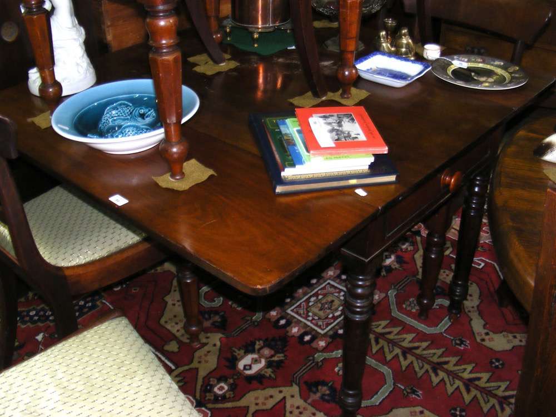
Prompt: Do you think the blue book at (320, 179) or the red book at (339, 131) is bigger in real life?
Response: blue book

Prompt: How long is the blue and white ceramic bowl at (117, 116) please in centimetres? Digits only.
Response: 35

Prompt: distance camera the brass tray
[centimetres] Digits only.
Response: 254

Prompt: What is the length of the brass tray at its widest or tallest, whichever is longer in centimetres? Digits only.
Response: 26

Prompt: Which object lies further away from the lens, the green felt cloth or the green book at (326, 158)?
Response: green felt cloth

